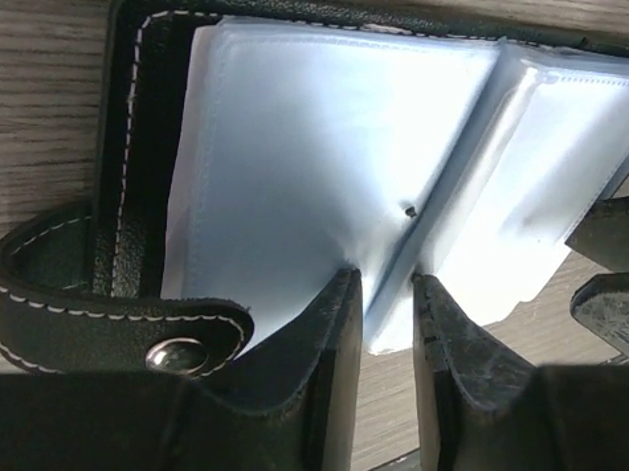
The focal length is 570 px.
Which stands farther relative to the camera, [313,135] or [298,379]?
[313,135]

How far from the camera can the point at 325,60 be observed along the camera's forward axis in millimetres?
96

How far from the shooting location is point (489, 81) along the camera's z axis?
116 mm

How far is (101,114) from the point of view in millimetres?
89

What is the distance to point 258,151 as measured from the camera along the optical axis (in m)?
0.103

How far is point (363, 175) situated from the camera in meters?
0.119

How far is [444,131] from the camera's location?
120 millimetres

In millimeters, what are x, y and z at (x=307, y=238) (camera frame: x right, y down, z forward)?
(-1, 1, 125)

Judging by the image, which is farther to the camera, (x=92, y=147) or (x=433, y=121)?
(x=433, y=121)

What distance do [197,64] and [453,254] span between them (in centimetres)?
8.6

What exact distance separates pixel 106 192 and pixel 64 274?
0.019 metres

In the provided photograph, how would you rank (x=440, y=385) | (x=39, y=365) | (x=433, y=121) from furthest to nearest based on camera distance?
(x=433, y=121) > (x=39, y=365) > (x=440, y=385)

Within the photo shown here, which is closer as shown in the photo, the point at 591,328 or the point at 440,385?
the point at 440,385

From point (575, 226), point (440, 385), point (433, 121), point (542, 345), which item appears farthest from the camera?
point (542, 345)

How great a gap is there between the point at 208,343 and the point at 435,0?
2.87 inches

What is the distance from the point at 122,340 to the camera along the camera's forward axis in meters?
0.092

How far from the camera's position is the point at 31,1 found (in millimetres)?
77

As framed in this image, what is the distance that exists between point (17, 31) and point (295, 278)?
73mm

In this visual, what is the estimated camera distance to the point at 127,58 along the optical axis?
0.084m

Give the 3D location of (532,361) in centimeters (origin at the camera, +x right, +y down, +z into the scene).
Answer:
(11.5, 6.7, 29.0)

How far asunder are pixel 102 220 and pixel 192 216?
15mm

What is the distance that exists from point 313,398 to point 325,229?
5.6 cm

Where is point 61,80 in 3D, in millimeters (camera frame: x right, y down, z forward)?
(-36, -22, 86)
